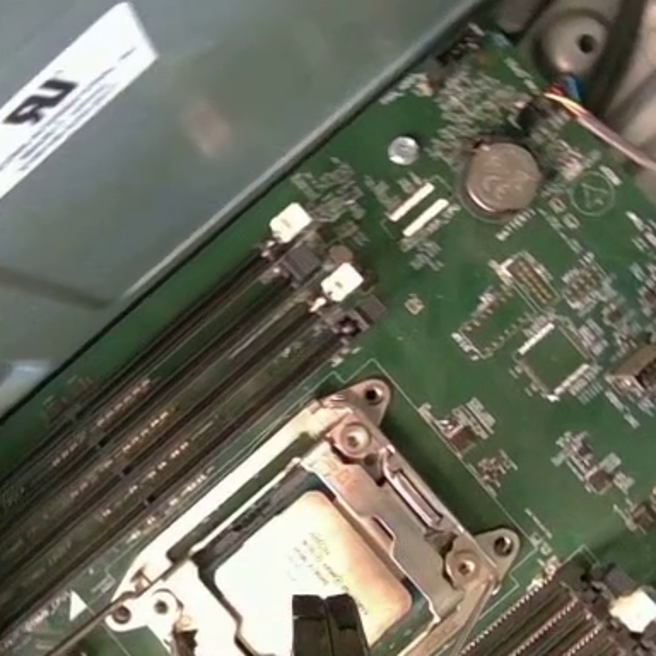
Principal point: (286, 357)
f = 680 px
Input: Give three numbers, x, y, z, in millimeters: the position of the coin battery relative to the camera, with axes x forward, y right, z up.
Output: (185, 60, 50)
